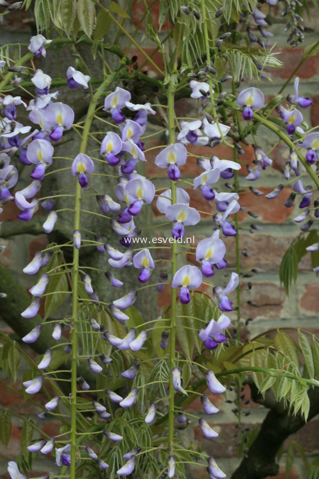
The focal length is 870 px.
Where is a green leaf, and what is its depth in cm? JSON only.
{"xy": [57, 296], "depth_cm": 84.5}
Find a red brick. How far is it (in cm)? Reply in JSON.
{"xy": [266, 206], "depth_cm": 133.3}
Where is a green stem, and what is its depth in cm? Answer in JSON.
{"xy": [173, 268], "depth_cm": 74.1}
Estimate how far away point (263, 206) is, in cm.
133.2
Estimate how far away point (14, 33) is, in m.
1.260
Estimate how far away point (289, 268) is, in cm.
104.1
